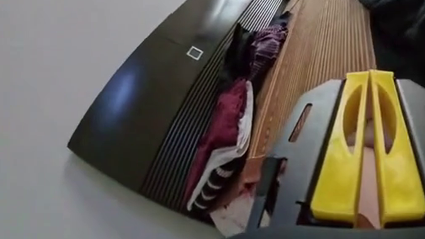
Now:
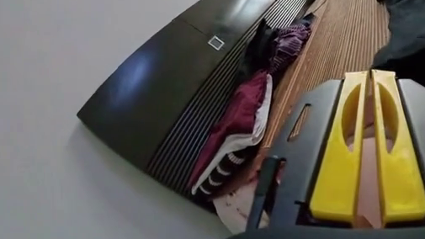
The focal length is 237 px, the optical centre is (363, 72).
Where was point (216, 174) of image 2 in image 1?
[208, 189]
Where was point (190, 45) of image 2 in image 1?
[169, 58]
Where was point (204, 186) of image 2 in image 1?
[198, 201]
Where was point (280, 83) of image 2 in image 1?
[261, 89]
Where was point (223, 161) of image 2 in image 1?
[212, 176]
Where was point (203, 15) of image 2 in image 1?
[180, 25]
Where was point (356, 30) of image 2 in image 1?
[330, 27]
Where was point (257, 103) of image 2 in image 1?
[238, 113]
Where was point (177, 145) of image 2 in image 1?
[169, 161]
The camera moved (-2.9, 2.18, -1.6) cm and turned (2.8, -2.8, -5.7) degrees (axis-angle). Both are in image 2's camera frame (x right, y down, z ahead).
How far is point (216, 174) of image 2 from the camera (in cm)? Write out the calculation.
Match in image 1: (208, 189)
Lens distortion: too large to triangulate
Depth by eye ≈ 60.0 cm
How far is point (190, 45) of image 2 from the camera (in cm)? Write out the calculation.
Match in image 1: (169, 58)
Lens distortion: too large to triangulate
Depth by eye ≈ 103.4 cm
